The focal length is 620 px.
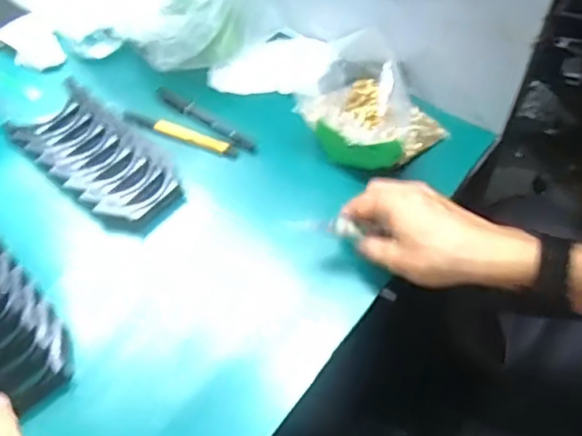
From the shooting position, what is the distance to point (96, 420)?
1.592ft

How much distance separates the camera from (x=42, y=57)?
70.4cm

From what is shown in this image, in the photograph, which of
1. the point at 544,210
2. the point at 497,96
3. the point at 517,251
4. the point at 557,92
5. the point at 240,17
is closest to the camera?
the point at 517,251

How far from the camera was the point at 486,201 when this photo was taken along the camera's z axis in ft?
3.95

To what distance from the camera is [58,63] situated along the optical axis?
2.319ft

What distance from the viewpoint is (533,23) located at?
0.51 metres

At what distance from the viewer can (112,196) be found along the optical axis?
577 millimetres

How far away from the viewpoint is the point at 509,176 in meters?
1.20

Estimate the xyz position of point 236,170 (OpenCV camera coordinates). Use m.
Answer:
(-0.055, -0.048, 0.621)

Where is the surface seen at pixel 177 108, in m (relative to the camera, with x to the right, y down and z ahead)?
(-0.121, -0.117, 0.658)

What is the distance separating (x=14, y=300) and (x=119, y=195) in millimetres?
129

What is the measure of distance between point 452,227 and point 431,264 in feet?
0.10

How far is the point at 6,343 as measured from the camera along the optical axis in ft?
1.66

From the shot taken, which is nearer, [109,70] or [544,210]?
[109,70]

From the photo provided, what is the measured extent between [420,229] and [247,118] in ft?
0.86

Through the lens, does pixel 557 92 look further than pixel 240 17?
Yes

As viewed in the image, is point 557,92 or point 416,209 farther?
point 557,92

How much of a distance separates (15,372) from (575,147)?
1142 millimetres

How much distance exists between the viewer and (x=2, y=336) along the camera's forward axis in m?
0.51

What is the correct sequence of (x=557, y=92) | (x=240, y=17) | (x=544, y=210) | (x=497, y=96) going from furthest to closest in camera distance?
1. (x=557, y=92)
2. (x=544, y=210)
3. (x=240, y=17)
4. (x=497, y=96)

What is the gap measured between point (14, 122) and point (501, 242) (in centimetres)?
51.8

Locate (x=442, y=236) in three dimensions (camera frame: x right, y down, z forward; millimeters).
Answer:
(108, 13, 441)

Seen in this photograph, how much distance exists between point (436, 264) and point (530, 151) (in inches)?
34.78
